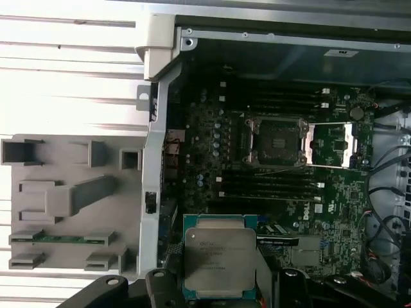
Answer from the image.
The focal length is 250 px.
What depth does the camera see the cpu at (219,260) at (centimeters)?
14.6 cm.
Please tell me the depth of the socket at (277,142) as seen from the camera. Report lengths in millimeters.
I'd estimate 378 mm.
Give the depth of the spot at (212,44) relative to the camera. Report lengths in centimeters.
Looks like 24.5 cm.
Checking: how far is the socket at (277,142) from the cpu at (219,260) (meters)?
Just about 0.265 m.
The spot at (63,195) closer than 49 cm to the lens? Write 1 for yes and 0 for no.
1
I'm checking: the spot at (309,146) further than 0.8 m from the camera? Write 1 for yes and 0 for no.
0
